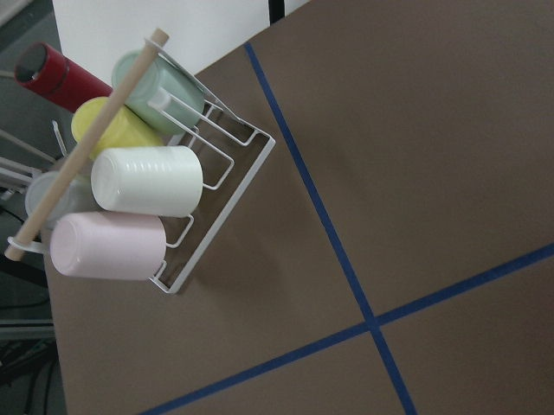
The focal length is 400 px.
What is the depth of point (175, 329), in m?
0.477
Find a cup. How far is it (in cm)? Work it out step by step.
Pixel: (152, 181)
Edges: (91, 181), (202, 181)
Size in pixels = 202 − 91 = 111 px
Real size ≈ 10.0 cm
Depth = focal length × real size ÷ size in pixels = 400 × 10.0 ÷ 111 = 36.0 cm
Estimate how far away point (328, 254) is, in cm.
43.0
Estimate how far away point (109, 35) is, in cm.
81.3
